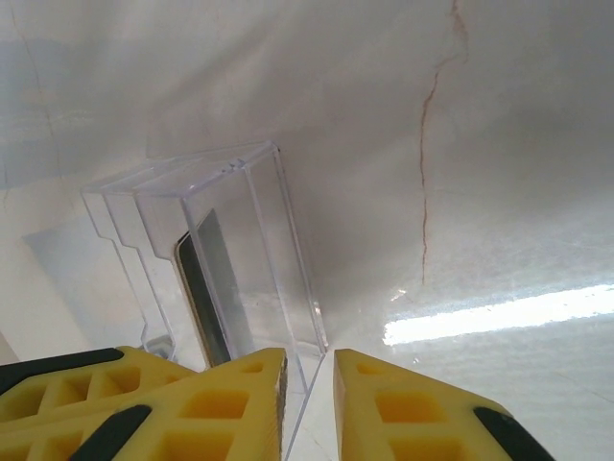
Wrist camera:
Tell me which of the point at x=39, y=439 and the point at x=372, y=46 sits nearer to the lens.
the point at x=39, y=439
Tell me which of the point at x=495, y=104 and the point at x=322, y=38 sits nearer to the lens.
the point at x=495, y=104
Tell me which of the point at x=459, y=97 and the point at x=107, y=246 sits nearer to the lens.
the point at x=459, y=97
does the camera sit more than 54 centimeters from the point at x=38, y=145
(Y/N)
N
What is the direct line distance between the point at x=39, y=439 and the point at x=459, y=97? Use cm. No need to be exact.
14 centimeters
